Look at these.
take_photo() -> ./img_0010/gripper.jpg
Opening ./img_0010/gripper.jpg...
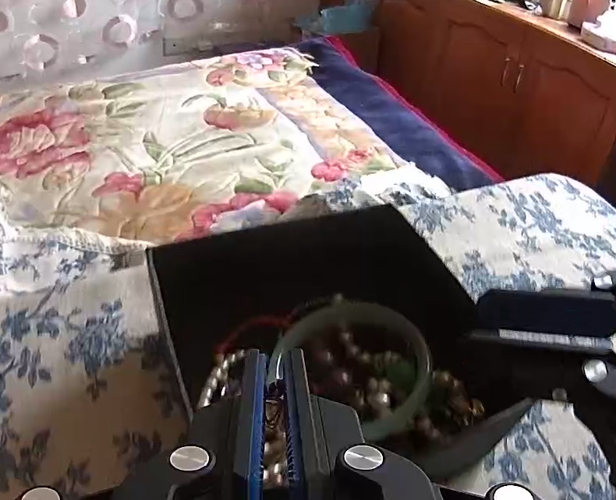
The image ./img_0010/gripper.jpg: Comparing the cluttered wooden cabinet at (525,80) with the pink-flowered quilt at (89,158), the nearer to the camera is the pink-flowered quilt.
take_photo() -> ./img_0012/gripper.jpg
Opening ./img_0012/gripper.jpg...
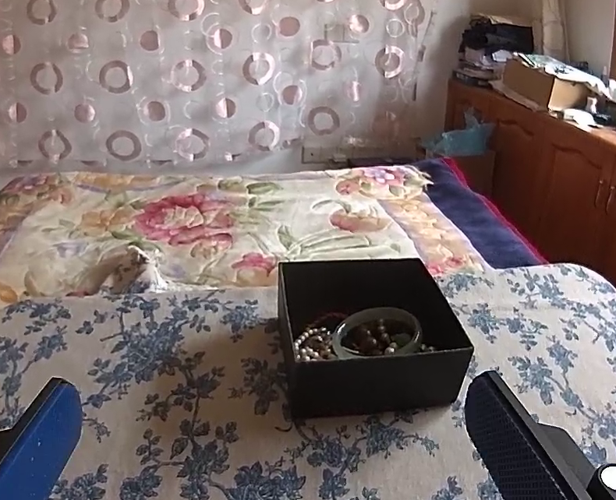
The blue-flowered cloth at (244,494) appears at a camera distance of 11 inches.
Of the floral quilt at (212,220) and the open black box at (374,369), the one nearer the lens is the open black box.
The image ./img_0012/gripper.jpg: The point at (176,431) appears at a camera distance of 12 inches.
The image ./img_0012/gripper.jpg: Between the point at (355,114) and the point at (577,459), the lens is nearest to the point at (577,459).
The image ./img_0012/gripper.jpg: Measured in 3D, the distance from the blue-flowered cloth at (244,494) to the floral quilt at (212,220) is 40 inches.
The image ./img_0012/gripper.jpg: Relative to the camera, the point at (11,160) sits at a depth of 75 inches.
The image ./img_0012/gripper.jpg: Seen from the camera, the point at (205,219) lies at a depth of 49 inches.
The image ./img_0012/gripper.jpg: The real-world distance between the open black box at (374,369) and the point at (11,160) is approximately 87 inches.
